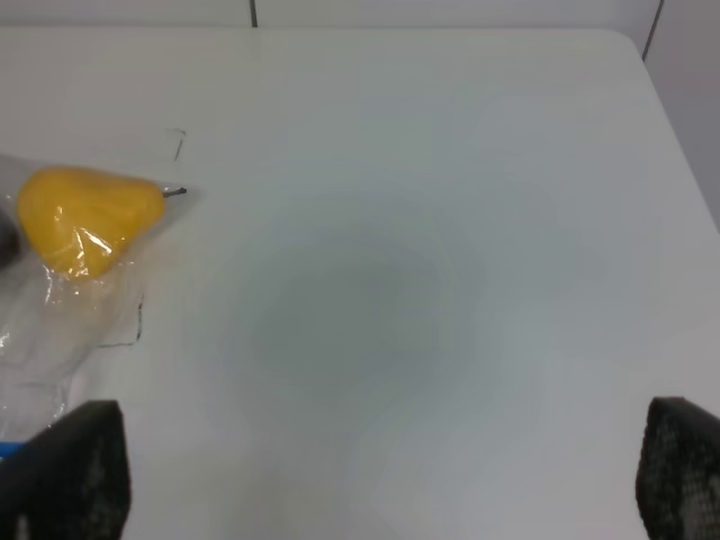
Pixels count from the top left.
Horizontally, the pear is offset from the gripper to the left.
The image puts the pear at a depth of 49 cm.
